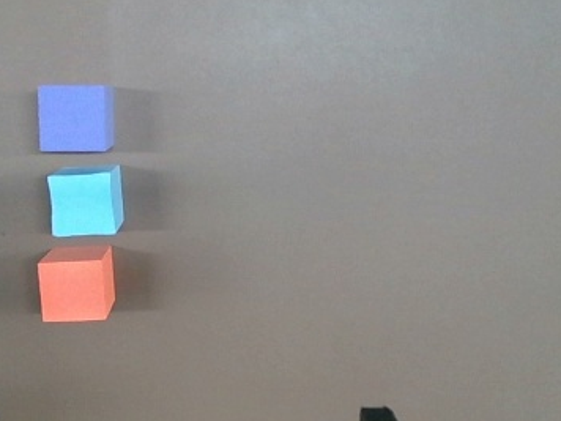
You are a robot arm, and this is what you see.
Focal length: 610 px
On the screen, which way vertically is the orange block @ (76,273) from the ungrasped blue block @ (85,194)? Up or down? Down
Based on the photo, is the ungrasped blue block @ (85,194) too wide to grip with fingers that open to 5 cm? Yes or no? Yes
